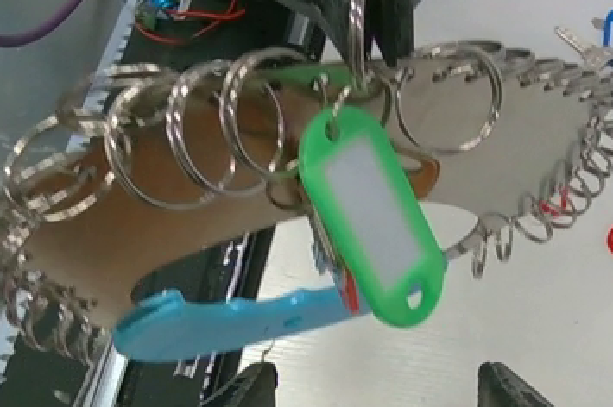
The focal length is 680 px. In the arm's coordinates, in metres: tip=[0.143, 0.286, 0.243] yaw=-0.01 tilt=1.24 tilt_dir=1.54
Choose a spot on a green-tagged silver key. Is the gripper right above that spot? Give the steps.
Green-tagged silver key: pixel (373, 228)
Where the gripper would land: (378, 374)
Gap right in the picture ≈ -0.003 m
Gap up in the picture ≈ 0.016 m
Picture right, in the arm's axes = (cos(yaw), sin(yaw)) = (cos(-0.01), sin(-0.01)) = (1.000, -0.010)
Picture up, in the arm's axes = (-sin(yaw), cos(yaw)) = (0.010, 1.000)
Move = gap right · picture right + gap up · picture up = -0.003 · (1.000, -0.010) + 0.016 · (0.010, 1.000) = (-0.003, 0.016) m
Goal = tip + move = (0.143, 0.286) + (-0.003, 0.016) = (0.140, 0.302) m
Length of the move = √((-0.003)² + 0.016²) = 0.016 m
Lined up (within 0.02 m)? 0.016 < 0.02, so yes
